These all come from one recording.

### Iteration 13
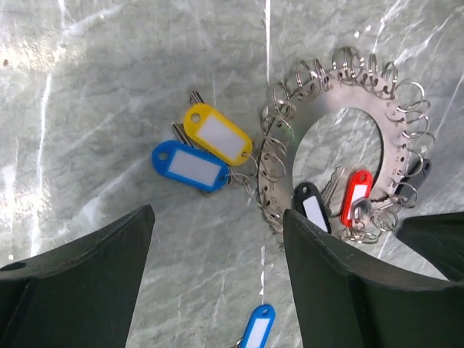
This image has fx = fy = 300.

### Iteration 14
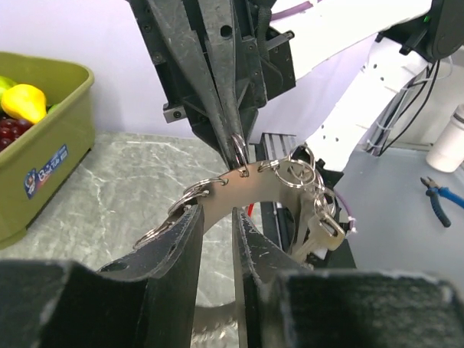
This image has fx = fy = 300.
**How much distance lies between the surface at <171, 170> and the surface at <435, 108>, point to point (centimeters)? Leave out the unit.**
71.0

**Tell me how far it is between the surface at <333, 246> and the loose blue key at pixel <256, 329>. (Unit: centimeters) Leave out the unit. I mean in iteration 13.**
18.2

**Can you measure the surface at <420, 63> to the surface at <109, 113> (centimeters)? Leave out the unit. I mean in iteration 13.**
23.2

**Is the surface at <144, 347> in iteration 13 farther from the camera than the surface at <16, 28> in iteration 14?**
no

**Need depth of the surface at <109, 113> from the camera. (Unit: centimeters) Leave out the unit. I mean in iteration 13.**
15.9

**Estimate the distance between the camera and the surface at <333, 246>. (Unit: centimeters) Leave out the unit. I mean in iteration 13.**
9.5

